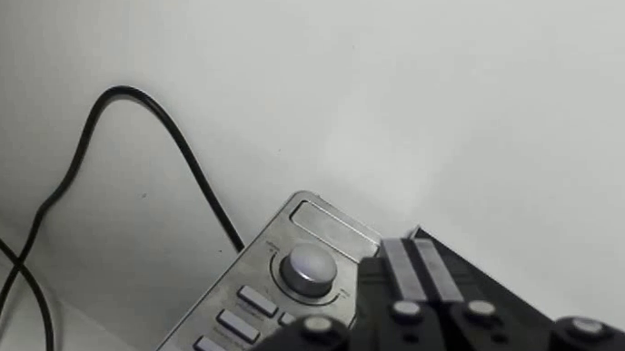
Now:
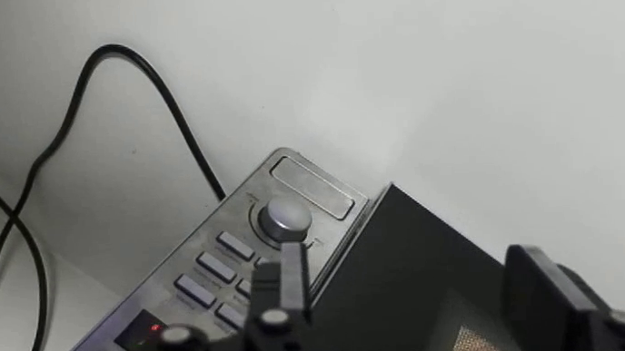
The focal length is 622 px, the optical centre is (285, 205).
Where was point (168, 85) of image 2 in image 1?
[180, 127]
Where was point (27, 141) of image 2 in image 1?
[33, 186]
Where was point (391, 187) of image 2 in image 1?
[418, 231]
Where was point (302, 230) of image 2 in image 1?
[326, 282]
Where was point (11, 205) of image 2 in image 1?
[16, 252]
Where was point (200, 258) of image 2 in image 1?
[220, 316]
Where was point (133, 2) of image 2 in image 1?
[142, 43]
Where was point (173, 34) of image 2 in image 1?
[184, 75]
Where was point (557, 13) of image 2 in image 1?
[597, 47]
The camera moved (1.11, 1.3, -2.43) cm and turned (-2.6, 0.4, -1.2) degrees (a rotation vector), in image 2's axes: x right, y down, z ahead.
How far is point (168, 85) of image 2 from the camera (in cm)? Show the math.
Same point in image 1: (180, 127)
Lens distortion: small
Corrected for the turn = (180, 127) rotated by (2.6, -0.4, 1.2) degrees = (177, 96)
Shift in y = 96 − 85 = 11 px
Pixels from centre = 96 − 205 = -109 px
Depth = (focal length × move down − pixels from centre × move ahead) / shift = (622 × 1.3 − (-109) × (-2.43)) / 11 = (808.6 − 264.87) / 11 = 543.73 / 11 = 49.4 cm
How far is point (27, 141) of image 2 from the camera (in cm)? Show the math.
Same point in image 1: (33, 186)
Lens distortion: small
Corrected for the turn = (33, 186) rotated by (2.6, -0.4, 1.2) degrees = (28, 152)
Shift in y = 152 − 141 = 11 px
Pixels from centre = 152 − 205 = -53 px
Depth = (focal length × move down − pixels from centre × move ahead) / shift = (622 × 1.3 − (-53) × (-2.43)) / 11 = (808.6 − 128.79) / 11 = 679.81 / 11 = 61.8 cm
